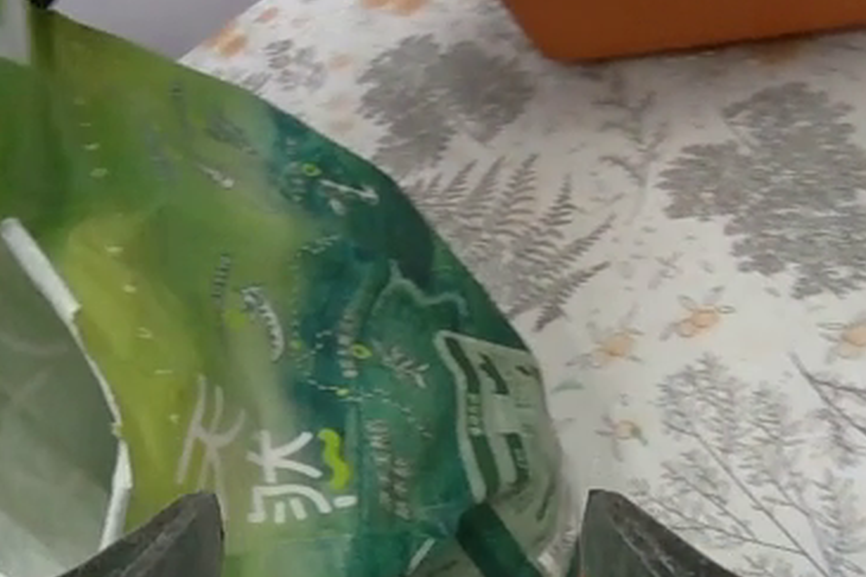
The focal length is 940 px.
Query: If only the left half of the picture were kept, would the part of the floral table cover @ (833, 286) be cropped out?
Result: yes
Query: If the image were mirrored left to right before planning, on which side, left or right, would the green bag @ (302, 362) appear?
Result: right
